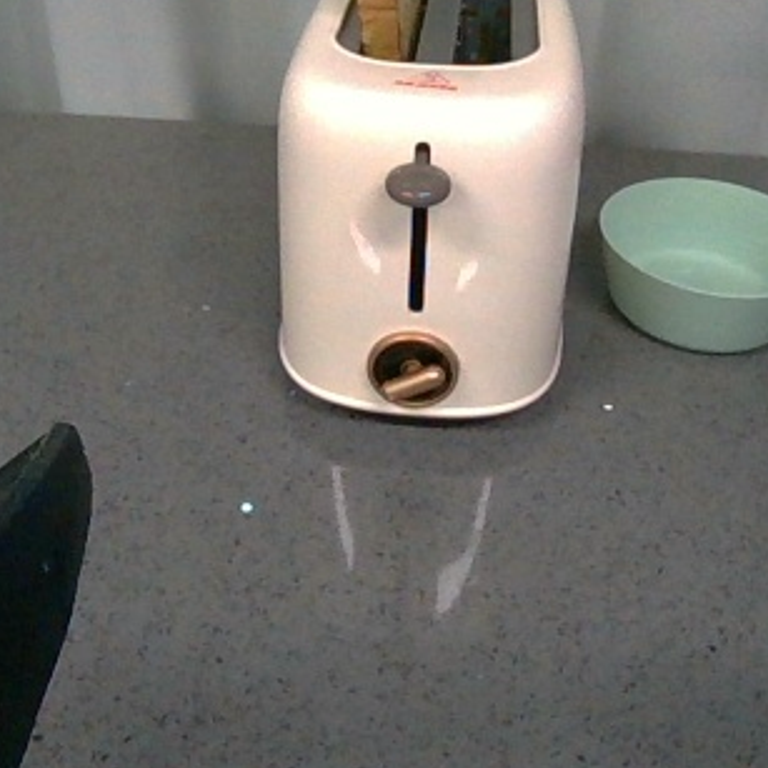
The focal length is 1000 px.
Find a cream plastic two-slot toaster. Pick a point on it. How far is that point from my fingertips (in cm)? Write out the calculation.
Where the fingertips would meet: at (476, 467), depth ≈ 10.2 cm
Cream plastic two-slot toaster: at (431, 166), depth ≈ 36.9 cm
Forward = object depth - fingertip depth = 36.9 - 10.2 = 26.7 cm
Right of the fingertips ≈ 0.7 cm
Down from the fingertips ≈ -5.5 cm
Total distance = √(forward² + right² + down²) = √(26.7² + 0.7² + (-5.5)²) = 27.3 cm
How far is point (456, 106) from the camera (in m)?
0.376
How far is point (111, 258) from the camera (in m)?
0.581
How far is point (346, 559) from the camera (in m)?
0.394
